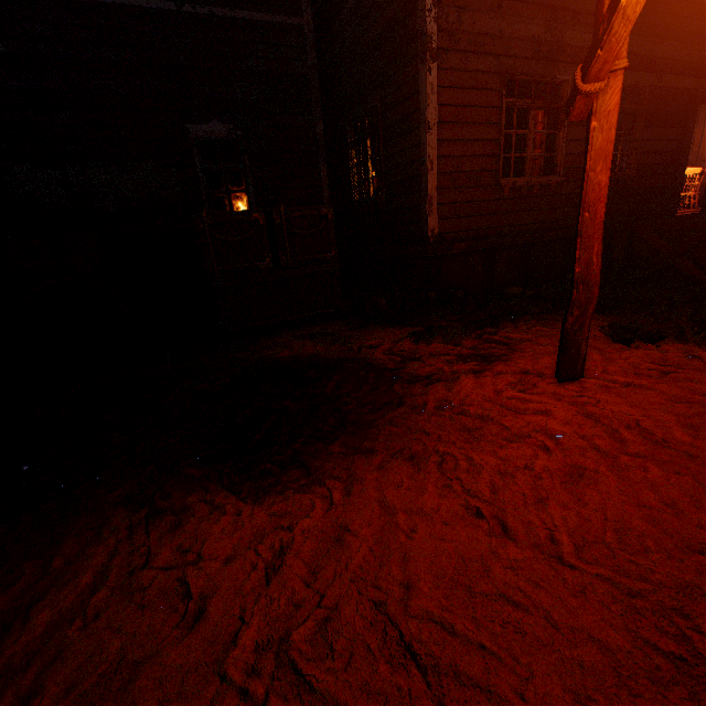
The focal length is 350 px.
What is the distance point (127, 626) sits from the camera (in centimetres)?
141

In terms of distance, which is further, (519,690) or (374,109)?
(374,109)

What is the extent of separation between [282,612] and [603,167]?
3.31 metres

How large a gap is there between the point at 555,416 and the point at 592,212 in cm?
152

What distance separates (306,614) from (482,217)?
19.4 ft

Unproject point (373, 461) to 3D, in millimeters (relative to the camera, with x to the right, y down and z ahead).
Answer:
(131, 696, 2262)

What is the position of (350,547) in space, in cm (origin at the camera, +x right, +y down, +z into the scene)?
(-1, 91, 165)

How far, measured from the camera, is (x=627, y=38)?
2250mm

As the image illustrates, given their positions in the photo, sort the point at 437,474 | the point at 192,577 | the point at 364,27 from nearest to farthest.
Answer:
1. the point at 192,577
2. the point at 437,474
3. the point at 364,27

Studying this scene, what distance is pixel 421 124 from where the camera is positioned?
5.02 meters

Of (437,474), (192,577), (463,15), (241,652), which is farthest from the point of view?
(463,15)

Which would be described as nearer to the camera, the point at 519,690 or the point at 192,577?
the point at 519,690

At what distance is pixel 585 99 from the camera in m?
2.38

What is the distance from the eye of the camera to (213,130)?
6375mm

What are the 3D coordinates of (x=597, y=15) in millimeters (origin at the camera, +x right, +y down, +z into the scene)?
(1593, -2197, 2301)

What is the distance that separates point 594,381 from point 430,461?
5.87 ft

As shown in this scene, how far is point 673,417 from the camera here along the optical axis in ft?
7.93

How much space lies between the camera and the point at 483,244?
5781 mm

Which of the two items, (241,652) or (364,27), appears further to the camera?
(364,27)

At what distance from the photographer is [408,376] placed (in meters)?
3.46

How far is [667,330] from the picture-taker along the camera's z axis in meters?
4.01

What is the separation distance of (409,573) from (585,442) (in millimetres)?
1483

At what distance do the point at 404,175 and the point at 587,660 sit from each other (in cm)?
597
